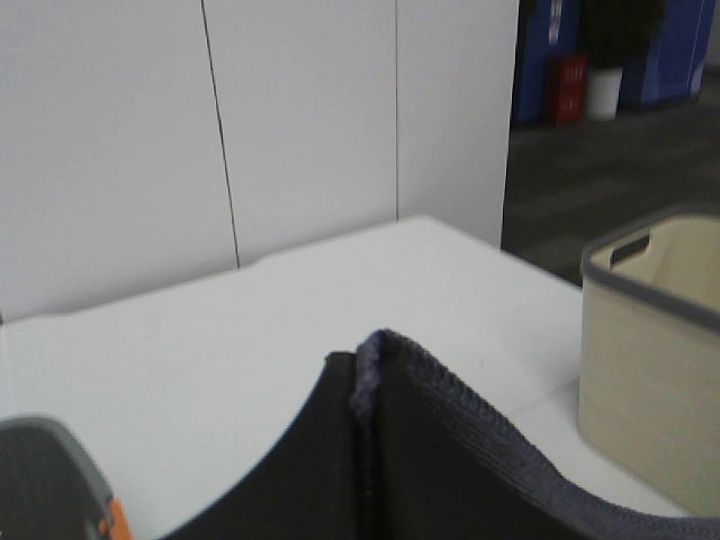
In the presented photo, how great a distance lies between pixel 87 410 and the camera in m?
0.719

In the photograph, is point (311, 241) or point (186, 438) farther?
point (311, 241)

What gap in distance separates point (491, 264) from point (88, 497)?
32.27 inches

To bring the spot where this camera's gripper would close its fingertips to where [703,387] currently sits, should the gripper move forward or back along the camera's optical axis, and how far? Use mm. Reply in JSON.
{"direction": "forward", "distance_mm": 365}

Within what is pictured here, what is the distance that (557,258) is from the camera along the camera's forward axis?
284.3 centimetres

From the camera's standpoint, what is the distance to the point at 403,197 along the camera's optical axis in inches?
51.55

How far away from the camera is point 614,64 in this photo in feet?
18.061

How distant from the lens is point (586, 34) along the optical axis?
17.545 ft

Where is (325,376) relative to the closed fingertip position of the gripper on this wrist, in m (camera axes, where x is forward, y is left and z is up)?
(-0.018, 0.006, 0.007)

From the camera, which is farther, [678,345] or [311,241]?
[311,241]

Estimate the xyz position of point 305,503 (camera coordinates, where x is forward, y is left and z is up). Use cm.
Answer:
(6.6, 0.6, -3.0)

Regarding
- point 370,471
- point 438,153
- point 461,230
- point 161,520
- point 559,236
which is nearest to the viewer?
point 370,471

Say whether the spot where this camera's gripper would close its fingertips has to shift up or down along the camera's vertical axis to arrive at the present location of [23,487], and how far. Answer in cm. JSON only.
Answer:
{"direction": "down", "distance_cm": 14.5}

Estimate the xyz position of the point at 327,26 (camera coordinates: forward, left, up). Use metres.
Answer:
(1.069, 0.058, 0.420)

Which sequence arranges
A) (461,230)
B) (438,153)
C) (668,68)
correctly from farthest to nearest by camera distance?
1. (668,68)
2. (461,230)
3. (438,153)

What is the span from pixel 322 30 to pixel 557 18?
486.0 cm

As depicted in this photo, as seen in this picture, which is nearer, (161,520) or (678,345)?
(678,345)

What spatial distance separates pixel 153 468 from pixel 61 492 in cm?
23.9

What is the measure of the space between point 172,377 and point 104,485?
0.443 meters

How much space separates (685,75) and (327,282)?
244.52 inches

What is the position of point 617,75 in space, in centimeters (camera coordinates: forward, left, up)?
(538.4, -249.0, 162.9)

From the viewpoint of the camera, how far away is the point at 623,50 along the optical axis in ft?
17.877

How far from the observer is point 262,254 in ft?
3.789

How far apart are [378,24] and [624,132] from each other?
15.148 feet

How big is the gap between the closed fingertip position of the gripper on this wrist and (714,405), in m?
0.487

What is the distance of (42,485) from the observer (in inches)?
16.00

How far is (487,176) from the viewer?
144.4cm
